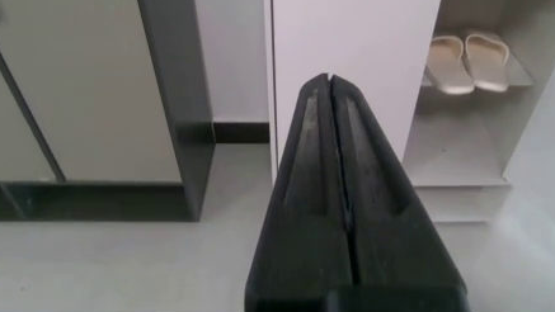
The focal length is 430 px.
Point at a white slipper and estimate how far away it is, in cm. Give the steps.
Pixel: (488, 50)
Edges: (466, 61), (506, 61)
Size in pixels = 506 - 466 = 40 px
True size ~ 7.6 cm
Depth = focal length * true size / size in pixels = 430 * 7.6 / 40 = 81.7 cm
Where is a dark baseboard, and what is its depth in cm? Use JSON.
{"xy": [234, 132], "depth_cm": 113.0}
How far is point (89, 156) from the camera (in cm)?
81.5
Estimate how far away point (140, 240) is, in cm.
92.7
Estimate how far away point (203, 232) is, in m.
0.945
